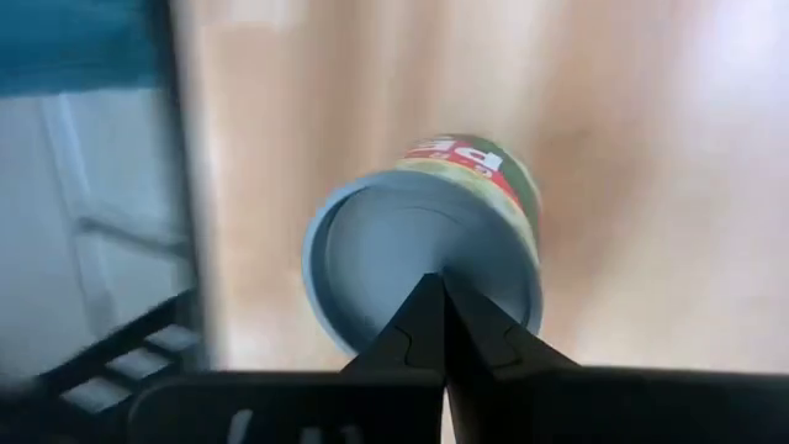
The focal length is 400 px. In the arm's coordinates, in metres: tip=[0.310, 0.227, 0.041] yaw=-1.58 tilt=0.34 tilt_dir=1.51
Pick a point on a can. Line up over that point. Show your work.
Can: pixel (437, 215)
Spot straight below the gripper: (469, 236)
Error right in the image ≈ -0.001 m
Error up in the image ≈ 0.023 m
Image right, in the arm's axes = (cos(yaw), sin(yaw)) = (cos(-1.58), sin(-1.58)) = (-0.009, -1.000)
Image up, in the arm's axes = (-sin(yaw), cos(yaw)) = (1.000, -0.009)
Move = error right × image right + error up × image up = -0.001 × (-0.009, -1.000) + 0.023 × (1.000, -0.009) = (0.023, 0.001) m
New position = tip + move = (0.310, 0.227) + (0.023, 0.001) = (0.333, 0.228) m
Length of the move = √(0.023² + 0.001²) = 0.023 m
Lined up already (within 0.02 m)? 0.023 ≥ 0.02, so no
